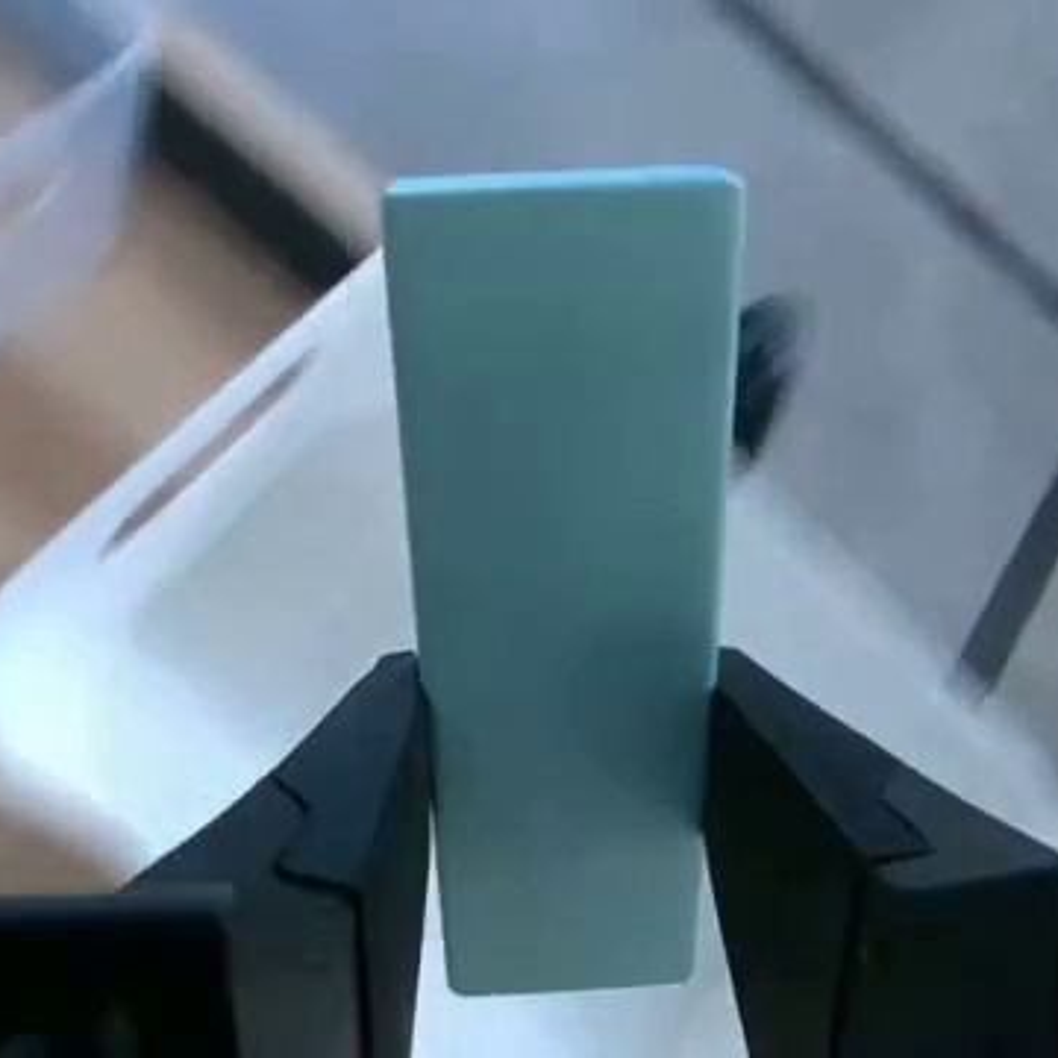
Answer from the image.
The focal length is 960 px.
Prompt: Not the length, the width: how wide is the teal block at 565,283?
Response: It measures about 27 millimeters.

Prompt: Please report the distance between the lens and the teal block at 565,283.
Response: Somewhere near 76 millimeters.

